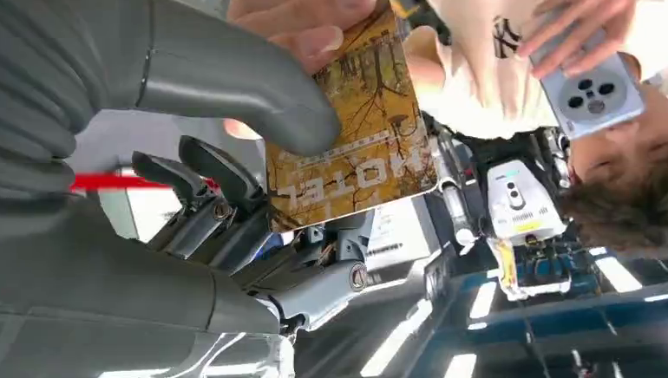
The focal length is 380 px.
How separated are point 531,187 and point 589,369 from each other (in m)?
0.89

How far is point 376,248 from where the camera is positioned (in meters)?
7.14

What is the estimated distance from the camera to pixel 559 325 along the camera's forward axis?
3551mm

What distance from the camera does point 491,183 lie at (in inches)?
69.53

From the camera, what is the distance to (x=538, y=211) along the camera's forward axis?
1.67m

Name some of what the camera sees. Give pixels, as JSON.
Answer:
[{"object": "card", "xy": [350, 130]}]

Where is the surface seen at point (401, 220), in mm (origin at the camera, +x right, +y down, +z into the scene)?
(1321, 626, 7394)

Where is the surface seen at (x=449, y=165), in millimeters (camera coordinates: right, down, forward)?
(609, -125, 1977)

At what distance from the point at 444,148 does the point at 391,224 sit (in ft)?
17.91

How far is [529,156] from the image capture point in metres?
1.72

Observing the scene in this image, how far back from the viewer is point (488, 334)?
387.7 cm

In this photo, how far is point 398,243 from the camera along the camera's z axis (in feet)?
23.69

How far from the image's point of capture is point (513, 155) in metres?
1.76
